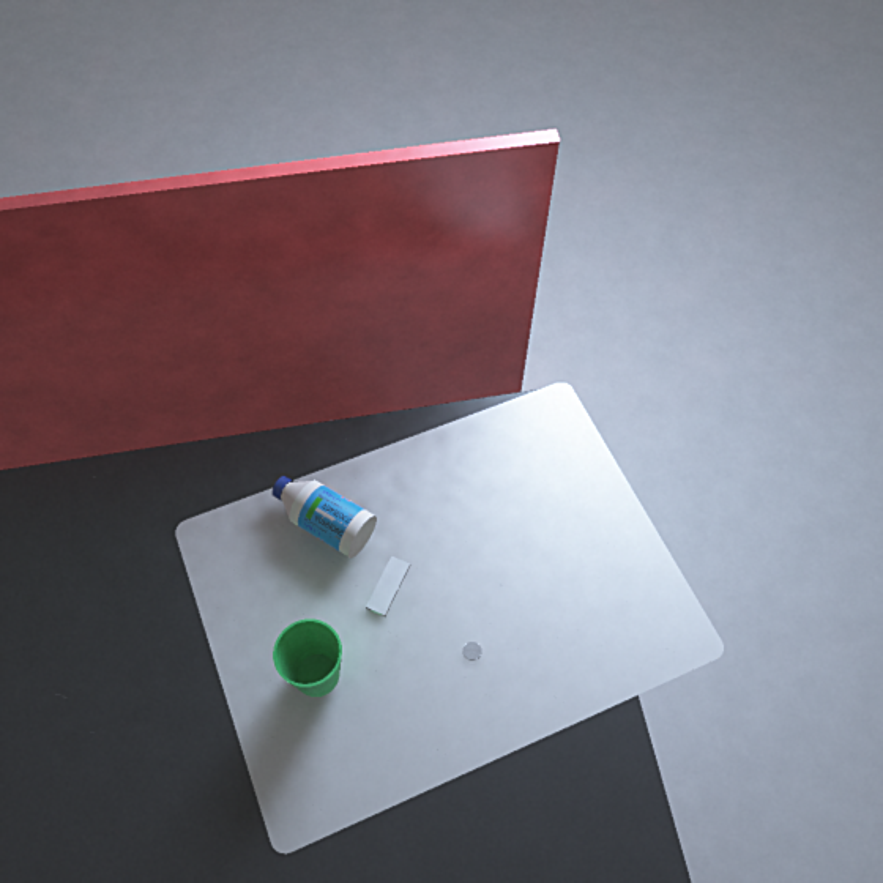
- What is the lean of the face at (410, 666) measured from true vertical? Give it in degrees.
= 90
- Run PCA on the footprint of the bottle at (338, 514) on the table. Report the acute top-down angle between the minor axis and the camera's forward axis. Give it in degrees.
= 32
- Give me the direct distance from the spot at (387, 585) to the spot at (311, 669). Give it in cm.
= 14
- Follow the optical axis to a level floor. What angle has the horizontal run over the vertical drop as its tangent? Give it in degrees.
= 29
